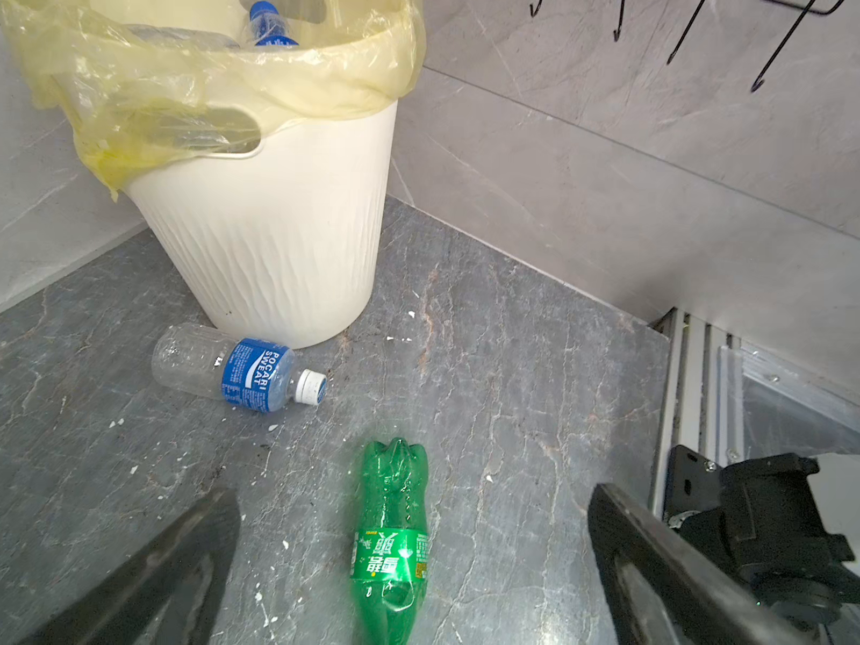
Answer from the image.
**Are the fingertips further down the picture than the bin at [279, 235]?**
Yes.

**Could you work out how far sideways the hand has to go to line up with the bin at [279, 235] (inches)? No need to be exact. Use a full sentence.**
The TCP must translate sideways to align with the bin at [279, 235], by 4 inches left.

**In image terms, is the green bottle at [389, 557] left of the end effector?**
yes

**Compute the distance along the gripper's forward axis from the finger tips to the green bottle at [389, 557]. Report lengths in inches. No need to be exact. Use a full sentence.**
The approach-axis offset between the TCP and the green bottle at [389, 557] is 4 inches.

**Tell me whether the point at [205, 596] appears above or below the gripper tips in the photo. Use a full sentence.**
The point at [205, 596] appears below the gripper tips in the photo.

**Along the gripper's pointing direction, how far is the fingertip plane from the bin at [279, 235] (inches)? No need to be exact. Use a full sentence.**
Looking down the gripper's axis, the fingertips are behind the bin at [279, 235] by 9 inches.

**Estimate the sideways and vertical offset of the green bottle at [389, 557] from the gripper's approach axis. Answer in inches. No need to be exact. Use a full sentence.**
To line the gripper up with the green bottle at [389, 557] in its own frame, it should move 1 inch left and 7 inches down.

